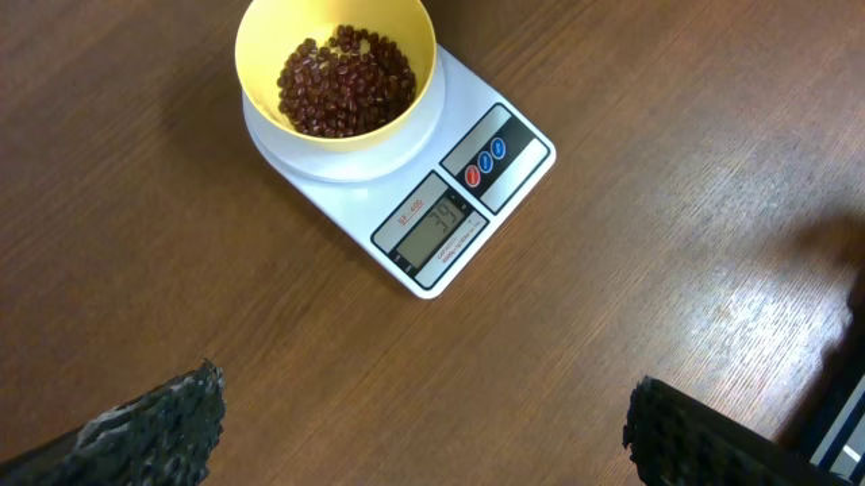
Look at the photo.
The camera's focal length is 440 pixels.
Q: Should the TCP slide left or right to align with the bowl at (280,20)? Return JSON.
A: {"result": "left"}
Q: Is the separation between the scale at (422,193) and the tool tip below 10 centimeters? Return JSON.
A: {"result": false}
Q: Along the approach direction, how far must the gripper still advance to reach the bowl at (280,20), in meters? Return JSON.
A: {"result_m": 0.246}
